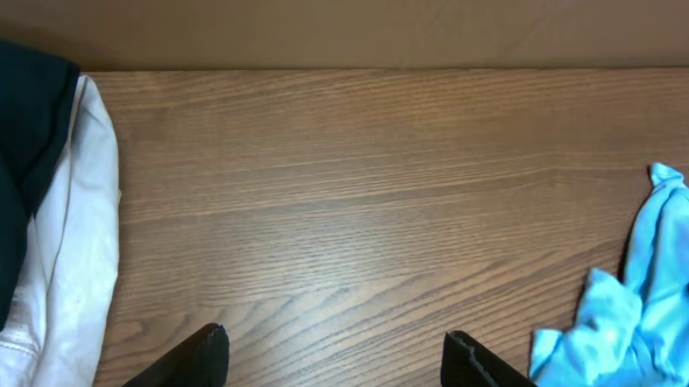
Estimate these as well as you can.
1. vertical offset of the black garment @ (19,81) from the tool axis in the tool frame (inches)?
1.7 up
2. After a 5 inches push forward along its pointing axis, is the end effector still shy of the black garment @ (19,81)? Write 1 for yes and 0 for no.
1
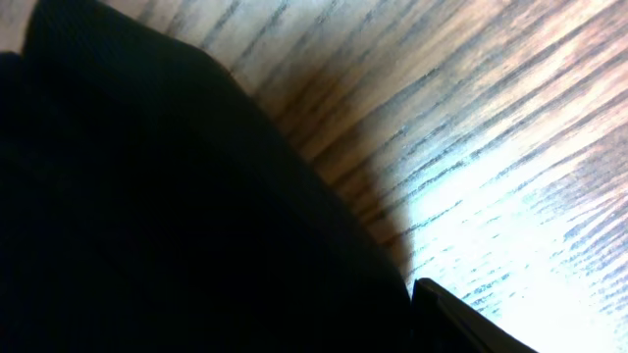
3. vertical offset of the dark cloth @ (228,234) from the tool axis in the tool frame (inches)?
0.9 up
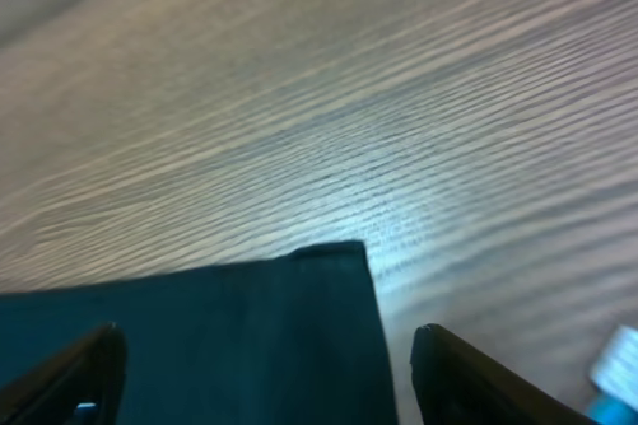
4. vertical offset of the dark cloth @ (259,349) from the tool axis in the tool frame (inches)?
3.4 down
